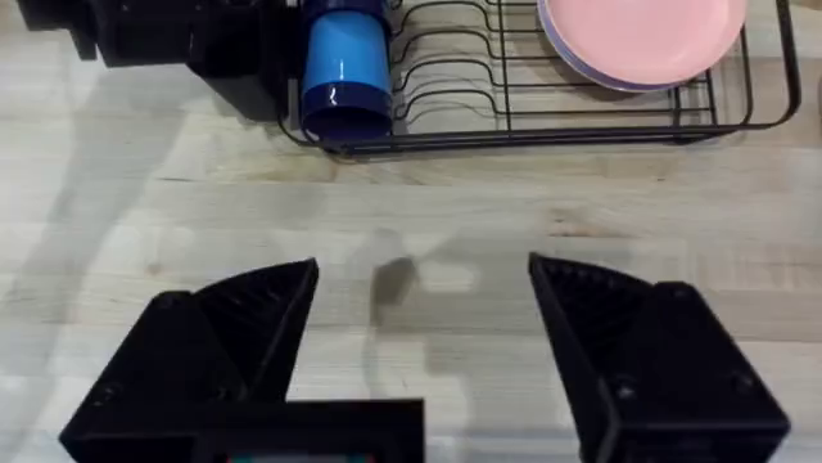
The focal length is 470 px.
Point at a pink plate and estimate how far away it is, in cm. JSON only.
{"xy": [642, 40], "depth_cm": 40.7}
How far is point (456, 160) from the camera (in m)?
0.44
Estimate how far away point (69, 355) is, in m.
0.42
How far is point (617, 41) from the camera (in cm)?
40.7
